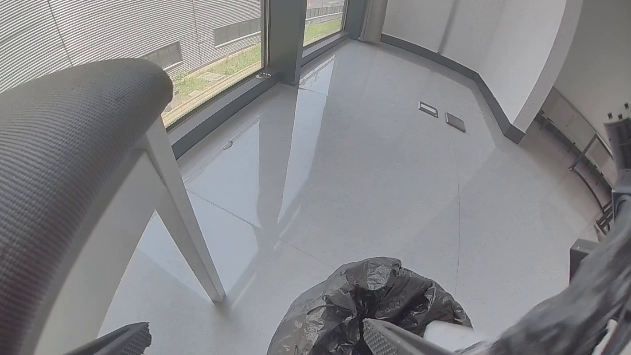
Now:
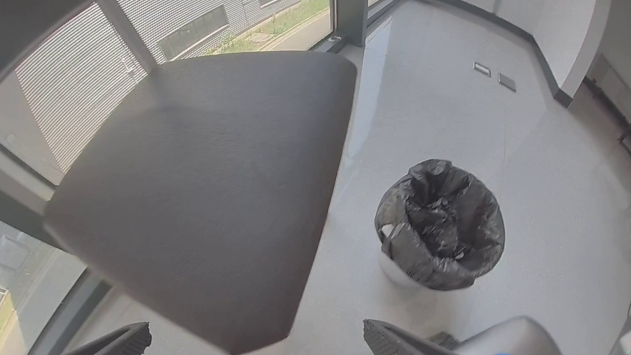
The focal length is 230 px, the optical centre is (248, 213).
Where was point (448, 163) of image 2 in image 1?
[395, 268]
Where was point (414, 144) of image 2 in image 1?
[349, 207]
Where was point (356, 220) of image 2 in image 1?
[261, 323]
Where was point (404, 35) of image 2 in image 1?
[344, 75]
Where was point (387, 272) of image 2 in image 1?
out of view
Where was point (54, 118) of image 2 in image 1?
out of view
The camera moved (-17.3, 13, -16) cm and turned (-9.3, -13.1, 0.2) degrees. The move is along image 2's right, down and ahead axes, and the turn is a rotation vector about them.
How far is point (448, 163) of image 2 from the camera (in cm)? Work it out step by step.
Same point in image 1: (395, 268)
Lens distortion: too large to triangulate
Depth by eye ≈ 36.4 cm
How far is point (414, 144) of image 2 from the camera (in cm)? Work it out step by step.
Same point in image 1: (349, 207)
Lens distortion: too large to triangulate
Depth by eye ≈ 67.9 cm
